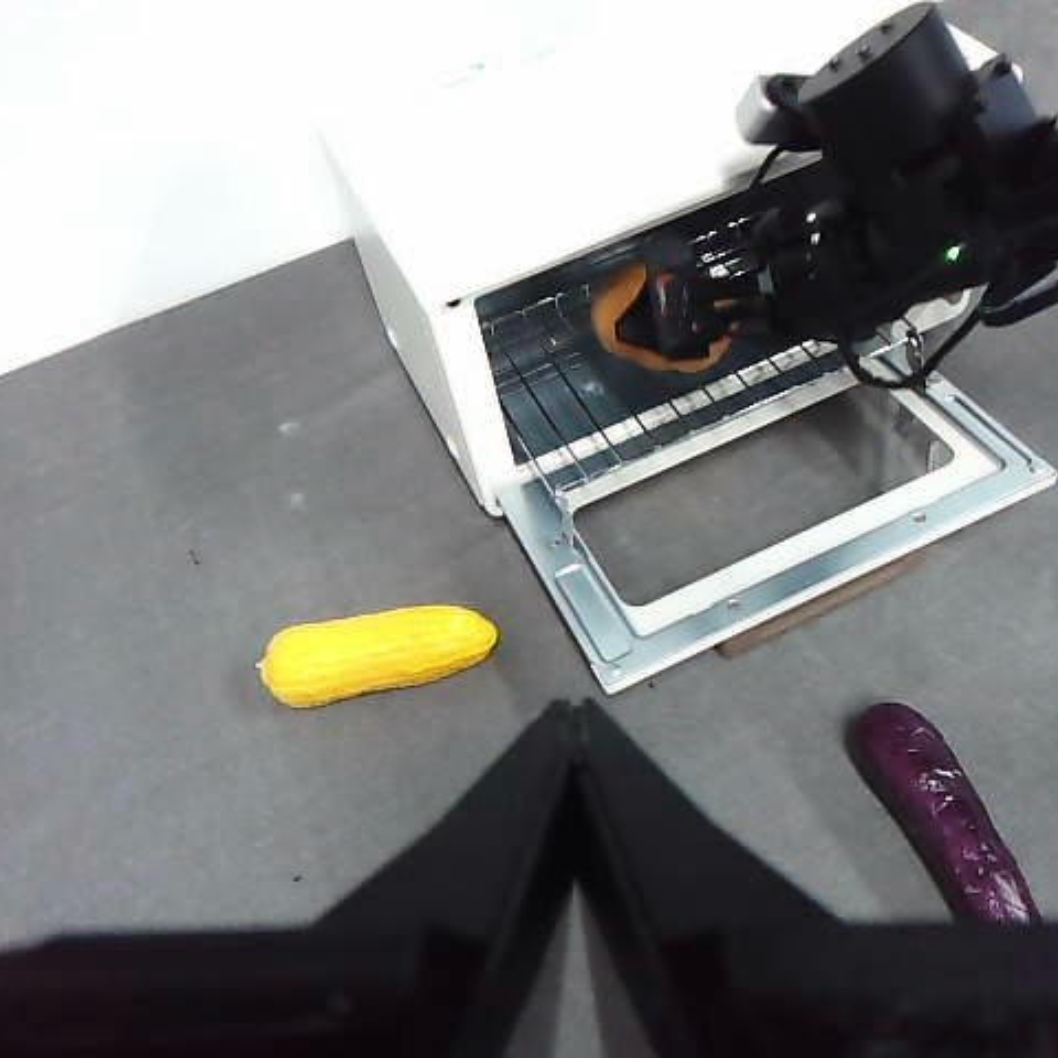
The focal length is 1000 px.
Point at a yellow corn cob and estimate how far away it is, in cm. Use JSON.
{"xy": [322, 662], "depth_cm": 56.6}
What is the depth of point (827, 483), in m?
0.647
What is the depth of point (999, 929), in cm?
5.6
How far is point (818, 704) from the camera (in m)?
0.555
